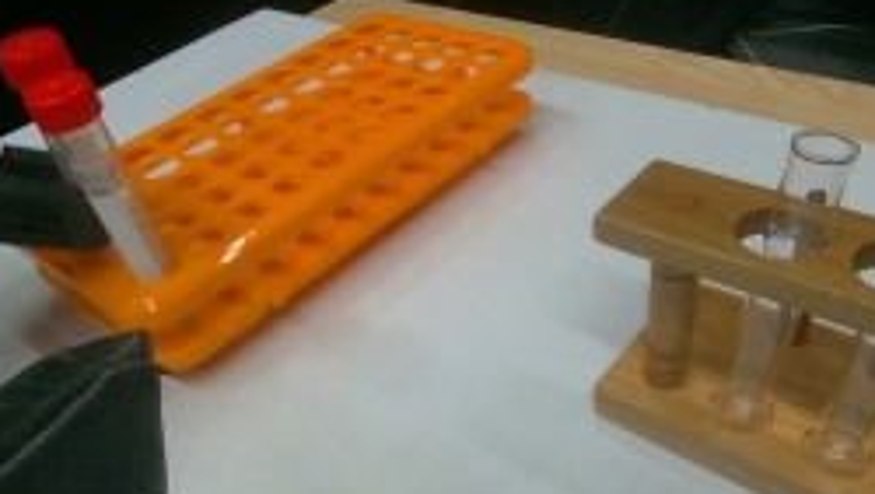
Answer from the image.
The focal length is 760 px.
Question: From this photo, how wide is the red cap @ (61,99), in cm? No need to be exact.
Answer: 2cm.

